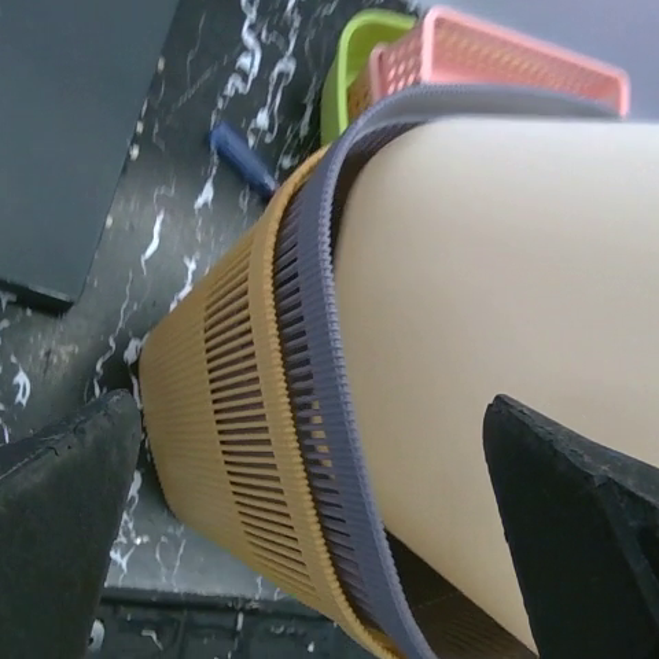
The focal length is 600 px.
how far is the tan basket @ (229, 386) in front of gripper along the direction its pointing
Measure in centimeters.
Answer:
8.4 centimeters forward.
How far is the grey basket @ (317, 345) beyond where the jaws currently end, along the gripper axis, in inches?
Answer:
2.1 inches.
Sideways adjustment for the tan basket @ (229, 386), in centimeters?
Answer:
It's 4.1 centimeters to the left.
